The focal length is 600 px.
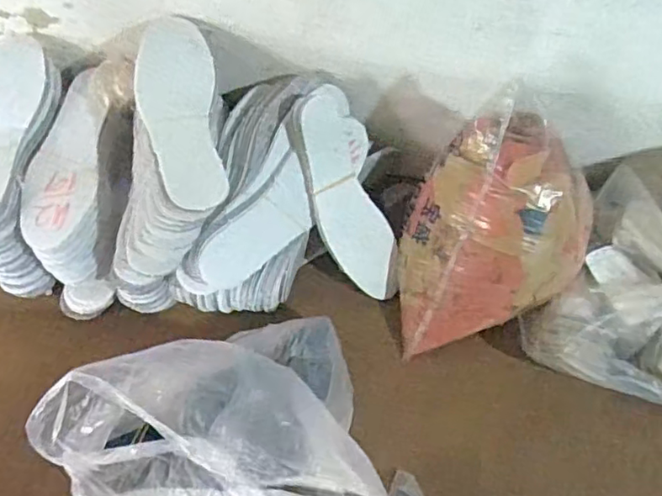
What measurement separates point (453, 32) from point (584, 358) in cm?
40.1

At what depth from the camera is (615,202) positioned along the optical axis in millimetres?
805

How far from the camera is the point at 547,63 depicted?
2.361ft

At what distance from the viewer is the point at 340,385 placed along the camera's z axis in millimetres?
605

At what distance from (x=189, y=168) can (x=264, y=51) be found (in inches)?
8.60

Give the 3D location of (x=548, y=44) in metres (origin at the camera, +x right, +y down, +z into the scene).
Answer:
(0.255, -0.238, 0.704)

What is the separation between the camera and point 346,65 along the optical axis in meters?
0.76

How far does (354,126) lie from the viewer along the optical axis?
30.48 inches

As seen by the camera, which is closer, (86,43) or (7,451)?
(7,451)

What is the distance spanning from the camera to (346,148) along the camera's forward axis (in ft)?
2.49

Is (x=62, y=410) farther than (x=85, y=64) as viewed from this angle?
No

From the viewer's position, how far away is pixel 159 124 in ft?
2.13

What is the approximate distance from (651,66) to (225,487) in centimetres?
67.1

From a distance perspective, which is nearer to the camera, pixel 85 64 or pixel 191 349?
pixel 191 349

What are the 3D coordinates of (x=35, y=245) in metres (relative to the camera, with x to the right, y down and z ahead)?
(-0.327, -0.003, 0.669)

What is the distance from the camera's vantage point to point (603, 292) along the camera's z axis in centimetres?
73.3

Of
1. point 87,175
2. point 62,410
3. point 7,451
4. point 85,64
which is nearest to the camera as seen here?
point 62,410

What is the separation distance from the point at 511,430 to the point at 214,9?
1.997ft

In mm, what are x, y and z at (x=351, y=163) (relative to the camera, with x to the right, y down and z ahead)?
(26, -107, 760)

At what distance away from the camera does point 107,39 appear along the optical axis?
30.41 inches

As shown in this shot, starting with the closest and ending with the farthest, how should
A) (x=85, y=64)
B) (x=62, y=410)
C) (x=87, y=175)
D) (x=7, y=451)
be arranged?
(x=62, y=410)
(x=7, y=451)
(x=87, y=175)
(x=85, y=64)

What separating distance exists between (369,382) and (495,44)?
42.6 cm

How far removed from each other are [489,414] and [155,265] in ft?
1.40
